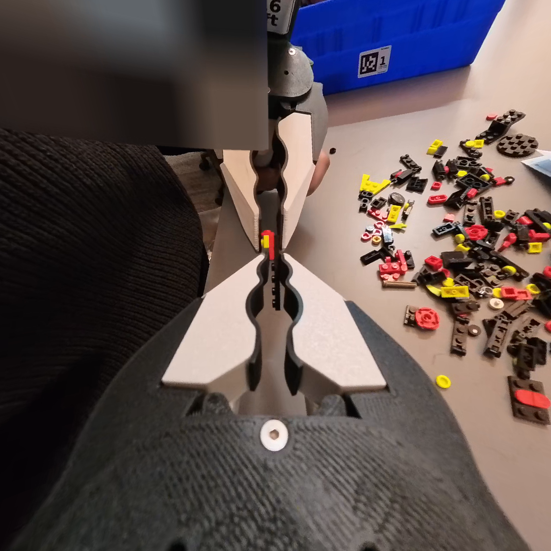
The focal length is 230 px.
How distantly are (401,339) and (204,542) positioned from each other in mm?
179

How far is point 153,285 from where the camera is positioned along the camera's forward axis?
208mm

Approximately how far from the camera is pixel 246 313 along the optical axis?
0.087 meters

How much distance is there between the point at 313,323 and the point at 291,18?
21.0 centimetres

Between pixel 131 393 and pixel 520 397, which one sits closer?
pixel 131 393

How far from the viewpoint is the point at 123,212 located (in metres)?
0.189

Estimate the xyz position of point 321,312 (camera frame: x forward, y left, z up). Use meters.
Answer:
(0.088, -0.018, -0.014)

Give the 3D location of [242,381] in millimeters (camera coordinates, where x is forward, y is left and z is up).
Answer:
(70, 10, -32)

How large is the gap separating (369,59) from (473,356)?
388 mm

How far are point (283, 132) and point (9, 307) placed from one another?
192 millimetres

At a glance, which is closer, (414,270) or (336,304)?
(336,304)

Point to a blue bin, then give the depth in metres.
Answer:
(402, 44), 0.303 metres

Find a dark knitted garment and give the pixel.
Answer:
[89,268]

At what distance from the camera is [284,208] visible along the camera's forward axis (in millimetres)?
151

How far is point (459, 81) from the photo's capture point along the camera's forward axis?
30.9cm

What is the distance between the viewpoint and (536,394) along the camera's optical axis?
0.142 meters

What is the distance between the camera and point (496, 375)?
0.156 metres

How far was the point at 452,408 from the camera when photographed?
0.153 m

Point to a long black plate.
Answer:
[276, 284]

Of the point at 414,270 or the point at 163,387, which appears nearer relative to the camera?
the point at 163,387
